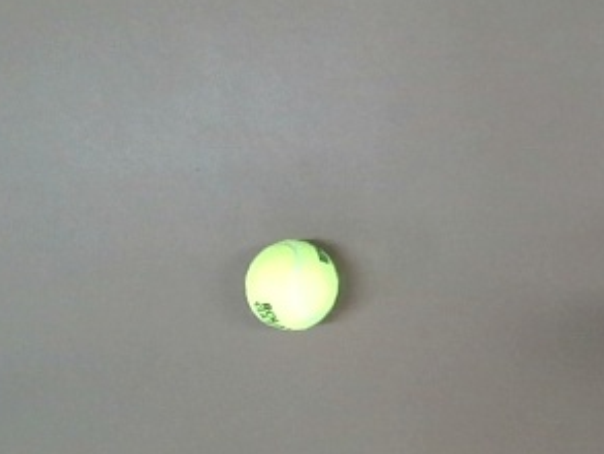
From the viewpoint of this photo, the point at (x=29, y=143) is 68.6 cm away.
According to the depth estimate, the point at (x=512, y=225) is 61.0 cm from the camera.
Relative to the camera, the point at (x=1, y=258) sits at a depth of 70.0 cm.
